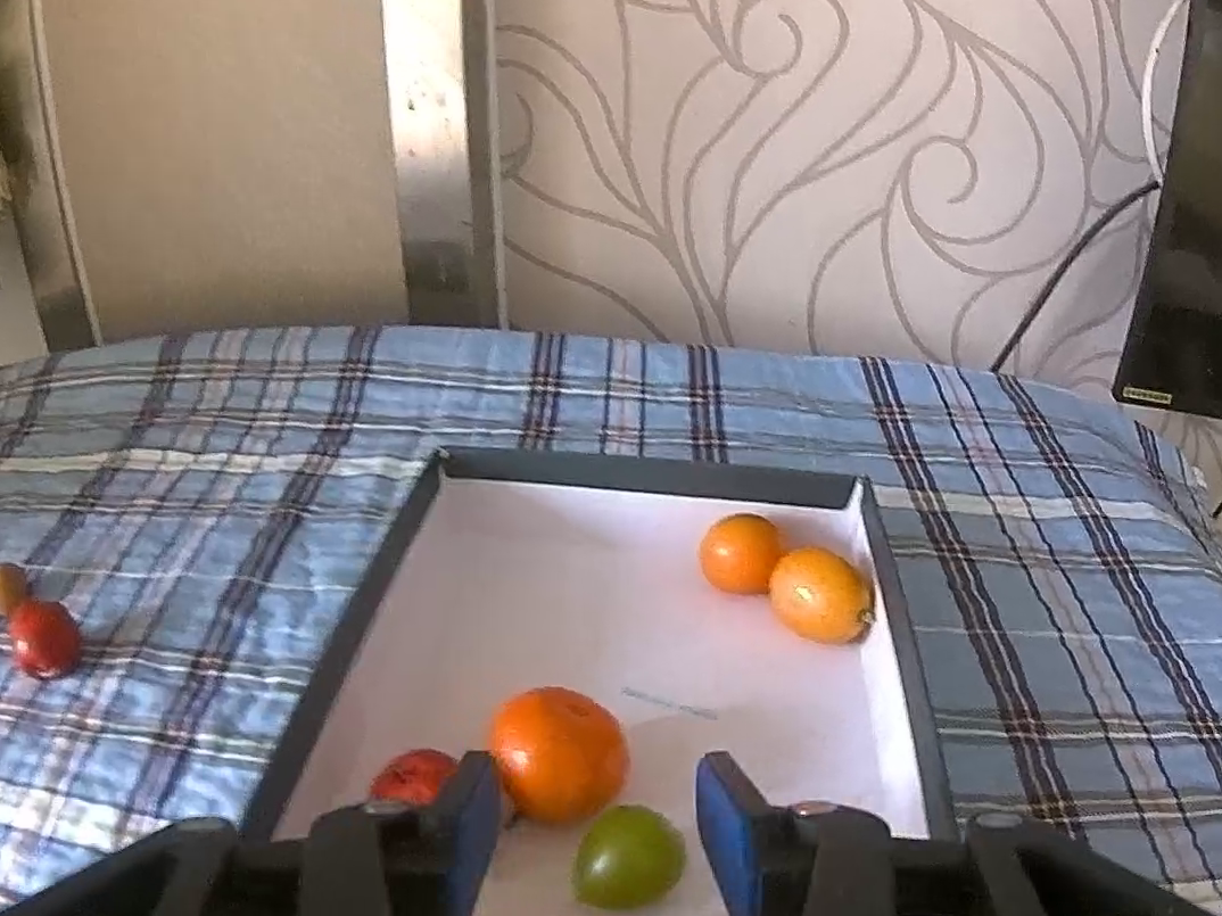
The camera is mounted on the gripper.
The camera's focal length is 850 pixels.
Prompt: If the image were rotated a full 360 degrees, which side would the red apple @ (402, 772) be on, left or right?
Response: Left.

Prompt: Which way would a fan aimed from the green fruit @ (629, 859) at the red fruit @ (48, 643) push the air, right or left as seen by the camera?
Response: Left.

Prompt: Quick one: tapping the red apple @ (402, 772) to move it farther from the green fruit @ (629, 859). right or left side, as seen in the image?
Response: Right.

